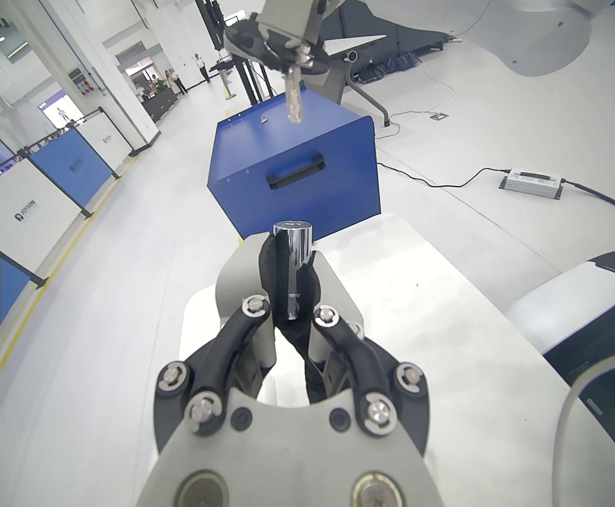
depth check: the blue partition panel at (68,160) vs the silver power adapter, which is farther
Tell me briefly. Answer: The blue partition panel is deeper.
